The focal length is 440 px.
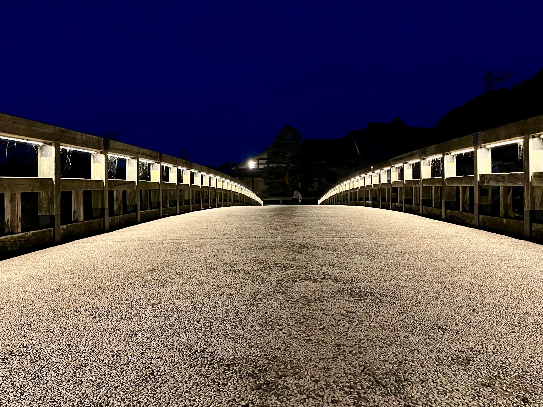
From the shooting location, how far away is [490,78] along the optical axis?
3077 cm

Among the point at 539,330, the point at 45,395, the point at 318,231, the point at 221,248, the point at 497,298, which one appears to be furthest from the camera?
the point at 318,231

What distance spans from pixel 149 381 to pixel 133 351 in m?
0.34

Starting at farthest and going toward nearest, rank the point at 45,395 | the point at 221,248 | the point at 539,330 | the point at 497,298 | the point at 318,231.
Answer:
1. the point at 318,231
2. the point at 221,248
3. the point at 497,298
4. the point at 539,330
5. the point at 45,395

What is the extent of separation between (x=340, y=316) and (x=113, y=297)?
1.53 meters

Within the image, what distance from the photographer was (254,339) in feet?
7.16

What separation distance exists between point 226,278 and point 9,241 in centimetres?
276

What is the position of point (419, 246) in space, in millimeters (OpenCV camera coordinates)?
(1690, 500, 5078)

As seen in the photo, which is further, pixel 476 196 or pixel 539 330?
pixel 476 196

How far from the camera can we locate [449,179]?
27.3 feet

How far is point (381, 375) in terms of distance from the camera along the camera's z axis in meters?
1.79

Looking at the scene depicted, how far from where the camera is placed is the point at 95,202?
7083 mm

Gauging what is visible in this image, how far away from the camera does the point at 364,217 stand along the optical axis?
388 inches

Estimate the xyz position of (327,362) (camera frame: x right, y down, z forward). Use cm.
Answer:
(24, 69, 191)

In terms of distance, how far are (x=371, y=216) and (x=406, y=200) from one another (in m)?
2.35

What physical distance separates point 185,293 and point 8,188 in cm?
284

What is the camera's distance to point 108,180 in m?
7.11

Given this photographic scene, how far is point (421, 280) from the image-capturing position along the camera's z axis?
11.1ft

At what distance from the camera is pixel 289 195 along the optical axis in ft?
166

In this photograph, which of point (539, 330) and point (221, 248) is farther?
point (221, 248)

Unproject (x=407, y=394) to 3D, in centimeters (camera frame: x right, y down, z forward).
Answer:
(50, 70, 164)

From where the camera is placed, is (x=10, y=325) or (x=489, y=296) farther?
(x=489, y=296)

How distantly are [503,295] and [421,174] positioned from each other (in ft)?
24.5
